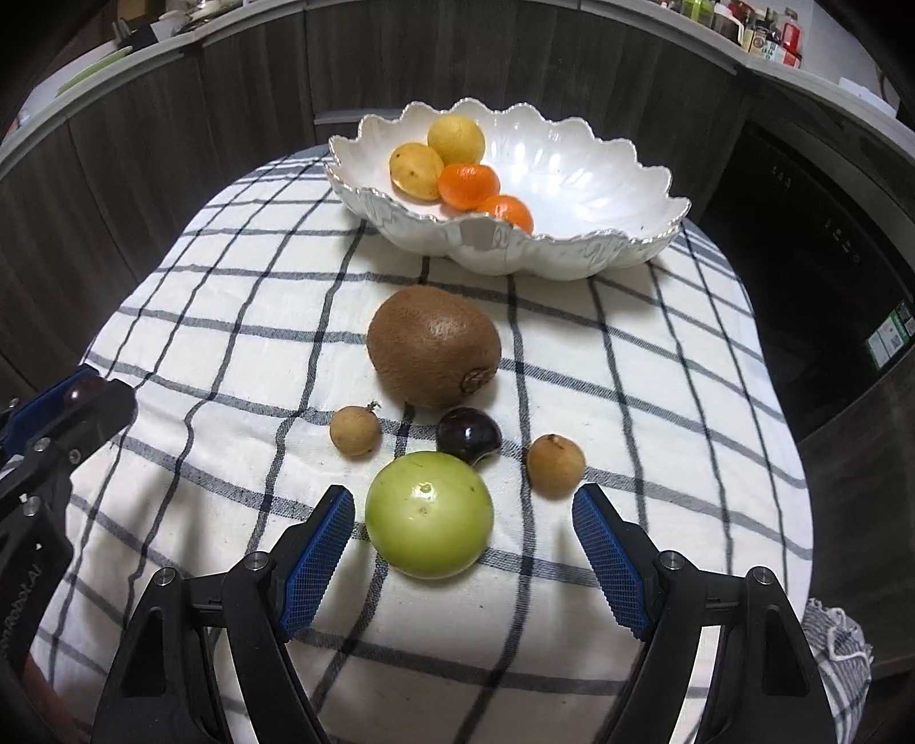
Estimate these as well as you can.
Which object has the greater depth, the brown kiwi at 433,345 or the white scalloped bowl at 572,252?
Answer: The white scalloped bowl
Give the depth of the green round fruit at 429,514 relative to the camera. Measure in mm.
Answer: 106 mm
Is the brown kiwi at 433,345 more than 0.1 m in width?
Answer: No
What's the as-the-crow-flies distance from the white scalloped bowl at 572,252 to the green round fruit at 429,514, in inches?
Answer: 5.7 in
